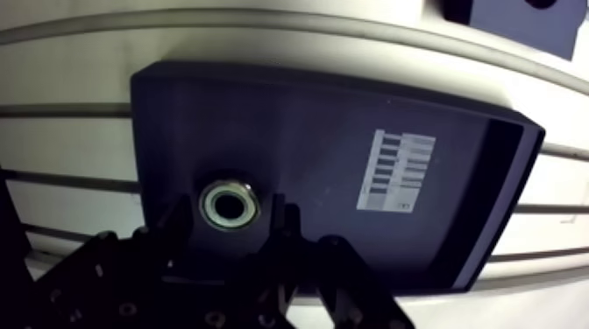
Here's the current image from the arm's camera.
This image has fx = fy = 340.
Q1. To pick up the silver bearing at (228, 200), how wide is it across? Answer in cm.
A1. 3.2 cm.

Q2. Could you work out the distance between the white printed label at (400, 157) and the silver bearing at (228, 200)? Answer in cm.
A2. 9.6 cm.

